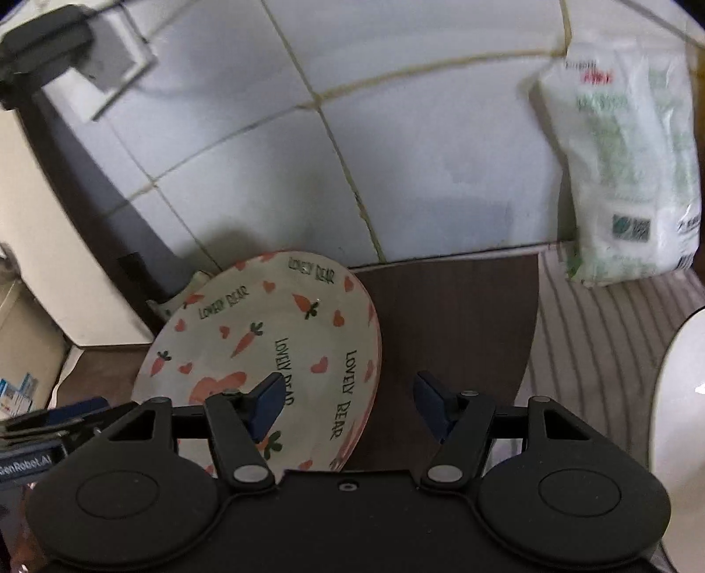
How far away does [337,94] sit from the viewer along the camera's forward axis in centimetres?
15.6

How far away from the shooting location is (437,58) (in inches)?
5.08

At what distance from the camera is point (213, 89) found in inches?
6.12

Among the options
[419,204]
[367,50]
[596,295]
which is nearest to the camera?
[367,50]

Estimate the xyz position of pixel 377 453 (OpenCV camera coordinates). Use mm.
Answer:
(17, 77, 158)

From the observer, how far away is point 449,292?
20.3 cm

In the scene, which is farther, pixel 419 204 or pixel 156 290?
pixel 156 290

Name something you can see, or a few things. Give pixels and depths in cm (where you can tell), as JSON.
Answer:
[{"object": "white bowl", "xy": [678, 432]}, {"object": "white plastic bag", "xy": [625, 167]}, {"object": "striped cloth", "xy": [595, 344], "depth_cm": 14.2}]

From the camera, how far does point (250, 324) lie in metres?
0.243

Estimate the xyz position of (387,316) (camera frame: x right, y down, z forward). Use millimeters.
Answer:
(27, 7, 210)

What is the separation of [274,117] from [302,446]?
0.631ft

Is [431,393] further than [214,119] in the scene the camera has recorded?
No

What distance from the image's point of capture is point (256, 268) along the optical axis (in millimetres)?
248

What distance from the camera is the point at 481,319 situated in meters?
0.183

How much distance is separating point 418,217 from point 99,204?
0.282 metres

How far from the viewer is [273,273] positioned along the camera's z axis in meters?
0.243

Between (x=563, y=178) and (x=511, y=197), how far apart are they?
0.040m

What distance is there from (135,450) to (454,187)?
20.9 centimetres
